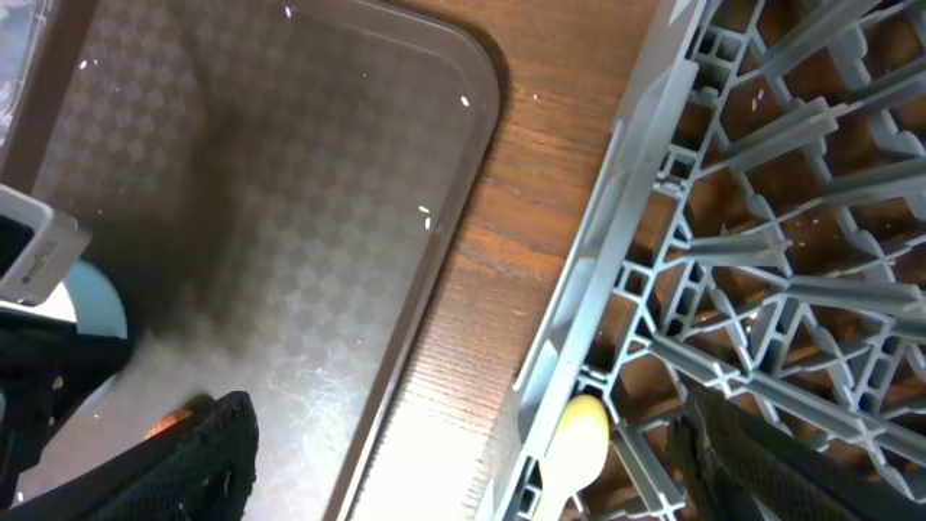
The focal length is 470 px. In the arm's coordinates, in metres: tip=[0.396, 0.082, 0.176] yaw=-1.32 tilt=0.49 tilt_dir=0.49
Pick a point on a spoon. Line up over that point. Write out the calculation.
Spoon: at (576, 453)
Going straight down, the gripper lands at: (498, 333)
Error right in the picture ~ 0.041 m
Error up in the picture ~ -0.057 m
Picture right, in the arm's axes = (cos(yaw), sin(yaw)) = (cos(-1.32), sin(-1.32)) = (0.248, -0.969)
Picture up, in the arm's axes = (-sin(yaw), cos(yaw)) = (0.969, 0.248)
Move = error right * picture right + error up * picture up = 0.041 * (0.248, -0.969) + (-0.057) * (0.969, 0.248) = (-0.045, -0.054) m
Target = tip + move = (0.396, 0.082) + (-0.045, -0.054) = (0.351, 0.028) m
Distance to move = sqrt((-0.045)**2 + (-0.054)**2) = 0.070 m
Lined up before the move (within 0.02 m)? 0.070 >= 0.02, so no
